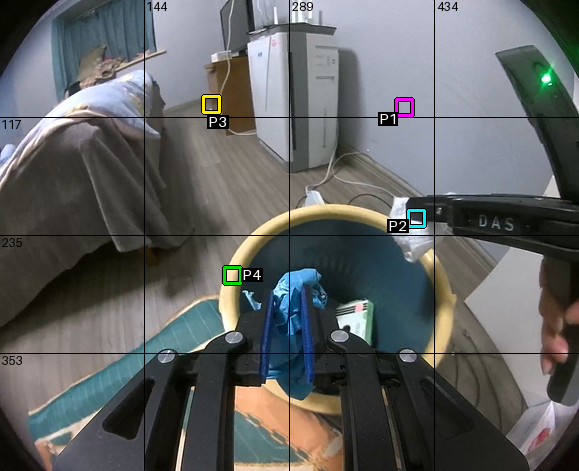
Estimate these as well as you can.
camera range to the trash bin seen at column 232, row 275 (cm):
23
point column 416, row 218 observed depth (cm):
15
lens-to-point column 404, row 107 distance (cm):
54
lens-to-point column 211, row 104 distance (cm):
137
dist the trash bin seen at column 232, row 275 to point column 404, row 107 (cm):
69
